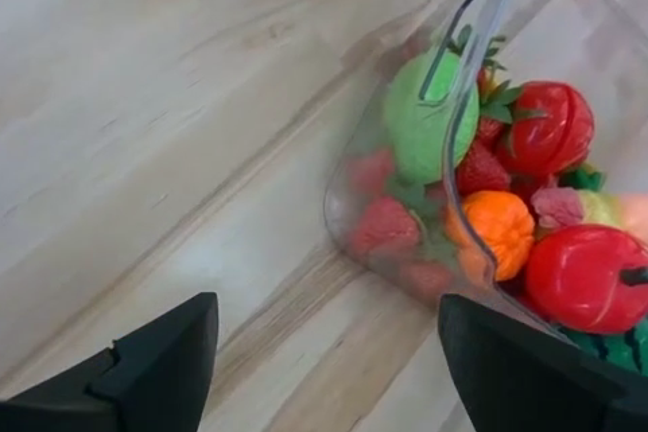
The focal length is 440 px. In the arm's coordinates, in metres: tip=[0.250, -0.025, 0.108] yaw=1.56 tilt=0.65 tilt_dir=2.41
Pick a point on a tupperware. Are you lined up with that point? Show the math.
Tupperware: pixel (414, 226)
Where the gripper would land if lowered vertically: (208, 302)
Gap right in the picture ≈ 0.093 m
Gap up in the picture ≈ 0.037 m
Picture right, in the arm's axes = (cos(yaw), sin(yaw)) = (cos(1.56), sin(1.56)) = (0.011, 1.000)
Picture up, in the arm's axes = (-sin(yaw), cos(yaw)) = (-1.000, 0.011)
Move = gap right * picture right + gap up * picture up = 0.093 * (0.011, 1.000) + 0.037 * (-1.000, 0.011) = (-0.036, 0.093) m
New position = tip + move = (0.250, -0.025) + (-0.036, 0.093) = (0.214, 0.068) m
Distance to move = sqrt((-0.036)^2 + 0.093^2) = 0.100 m
Lined up (within 0.02 m)? 0.100 >= 0.02, so no
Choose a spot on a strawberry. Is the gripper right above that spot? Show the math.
Strawberry: pixel (480, 172)
Where the gripper would land if lowered vertically: (208, 302)
Gap right in the picture ≈ 0.138 m
Gap up in the picture ≈ 0.069 m
Picture right, in the arm's axes = (cos(yaw), sin(yaw)) = (cos(1.56), sin(1.56)) = (0.011, 1.000)
Picture up, in the arm's axes = (-sin(yaw), cos(yaw)) = (-1.000, 0.011)
Move = gap right * picture right + gap up * picture up = 0.138 * (0.011, 1.000) + 0.069 * (-1.000, 0.011) = (-0.067, 0.139) m
New position = tip + move = (0.250, -0.025) + (-0.067, 0.139) = (0.183, 0.114) m
Distance to move = sqrt((-0.067)^2 + 0.139^2) = 0.154 m
Lined up (within 0.02 m)? 0.154 >= 0.02, so no
